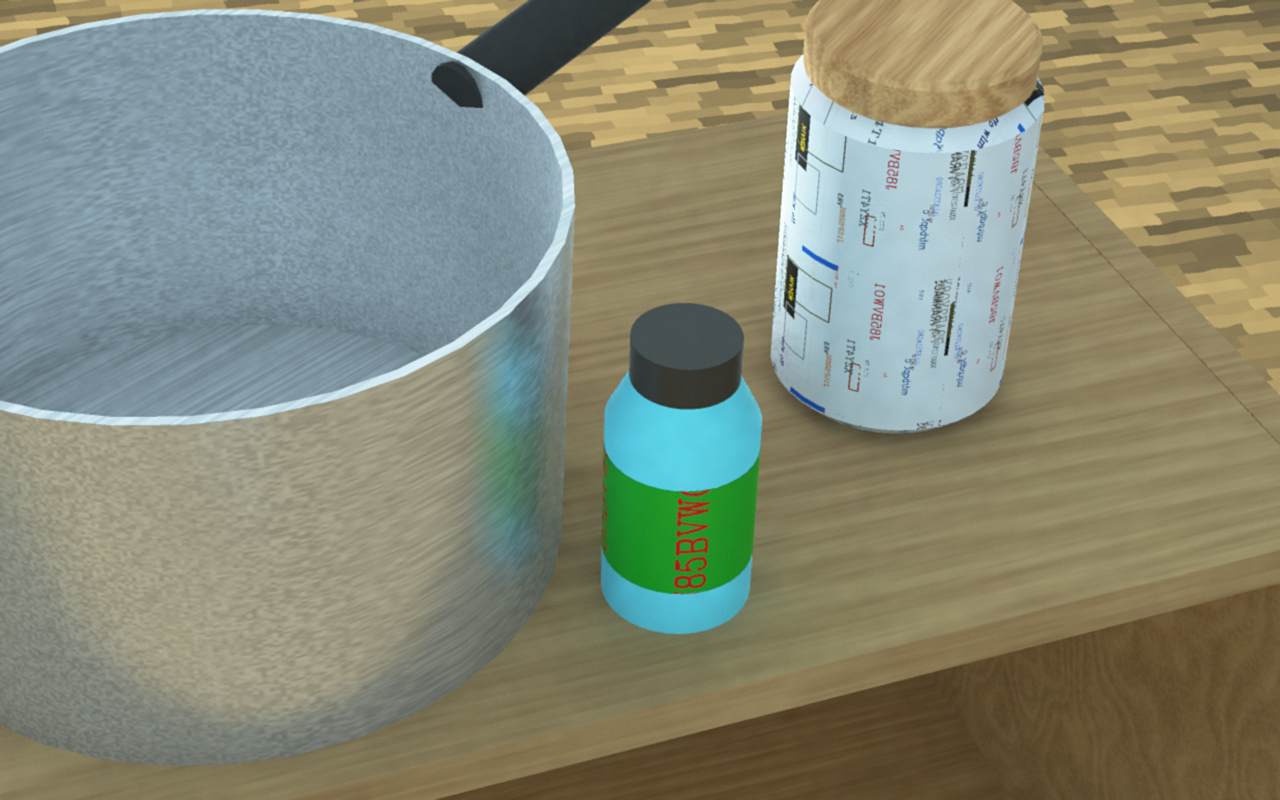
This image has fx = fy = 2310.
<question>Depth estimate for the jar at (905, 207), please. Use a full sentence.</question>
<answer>The distance from the camera to the jar at (905, 207) is 66.0cm.</answer>
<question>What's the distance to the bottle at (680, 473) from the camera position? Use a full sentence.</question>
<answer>The bottle at (680, 473) has a depth from the camera of 60.8cm.</answer>
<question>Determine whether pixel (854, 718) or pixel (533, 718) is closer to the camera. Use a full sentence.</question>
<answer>The nearer to the camera, of pixel (854, 718) and pixel (533, 718), is pixel (533, 718).</answer>
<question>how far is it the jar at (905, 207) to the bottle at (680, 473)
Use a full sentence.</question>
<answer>The Euclidean distance from the jar at (905, 207) to the bottle at (680, 473) measures 11.2cm.</answer>
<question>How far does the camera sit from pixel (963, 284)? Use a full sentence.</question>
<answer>Looking through the camera, pixel (963, 284) is about 67.9cm away.</answer>
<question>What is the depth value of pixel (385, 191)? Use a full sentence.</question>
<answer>Pixel (385, 191) has a depth from the camera of 70.7cm.</answer>
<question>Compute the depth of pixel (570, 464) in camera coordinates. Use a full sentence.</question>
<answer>The distance between the lens and pixel (570, 464) is 70.1cm.</answer>
